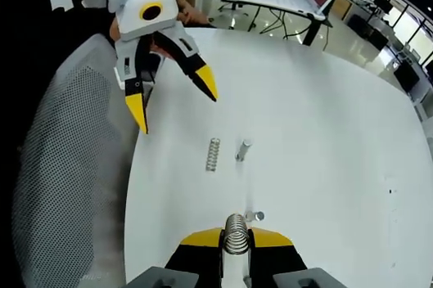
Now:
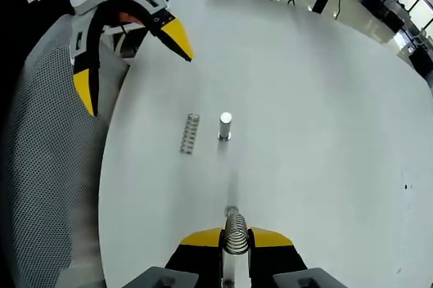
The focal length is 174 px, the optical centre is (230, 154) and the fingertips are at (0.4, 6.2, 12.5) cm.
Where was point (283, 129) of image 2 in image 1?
[285, 150]
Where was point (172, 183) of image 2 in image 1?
[199, 196]
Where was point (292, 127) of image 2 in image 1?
[292, 148]
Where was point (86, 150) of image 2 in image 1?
[112, 166]
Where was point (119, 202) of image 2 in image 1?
[148, 214]
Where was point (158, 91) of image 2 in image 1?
[182, 116]
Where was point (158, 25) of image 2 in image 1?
[192, 68]
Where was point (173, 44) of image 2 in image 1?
[203, 85]
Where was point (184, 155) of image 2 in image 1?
[209, 172]
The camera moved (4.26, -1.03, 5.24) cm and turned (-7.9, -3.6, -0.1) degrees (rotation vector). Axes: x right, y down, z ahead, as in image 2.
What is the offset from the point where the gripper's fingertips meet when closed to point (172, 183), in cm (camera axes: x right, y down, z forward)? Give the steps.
Match in image 1: (199, 196)
Lens distortion: small
Corrected for the turn = (199, 196) rotated by (7.9, 3.6, 0.1) degrees = (211, 171)
Parallax in x = 211 − 172 = 39 px
Pixels from centre = 211 − 230 = -19 px
Depth = (focal length × move right − pixels from centre × move ahead) ÷ parallax = (174 × 4.26 − (-19) × 5.24) ÷ 39 = (741.24 − (-99.56)) ÷ 39 = 840.8 ÷ 39 = 21.6 cm
Right of the camera ≈ -7.6 cm
Down from the camera ≈ 3.8 cm
Offset = (right, down, depth) − fingertips = (-7.6, 3.8, 21.6) − (0.4, 6.2, 12.5) = (-8.0, -2.4, 9.1) cm
Is that point where the fingertips would close? no
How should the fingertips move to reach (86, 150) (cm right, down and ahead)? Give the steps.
Match in image 1: (112, 166)
Lens distortion: too large to triangulate
Depth by eye ≈ 20.0 cm
Right of the camera ≈ -22.3 cm
Down from the camera ≈ -0.7 cm
Offset = (right, down, depth) − fingertips = (-22.3, -0.7, 20.0) − (0.4, 6.2, 12.5) = (-22.7, -6.9, 7.5) cm
Is that point where the fingertips would close? no
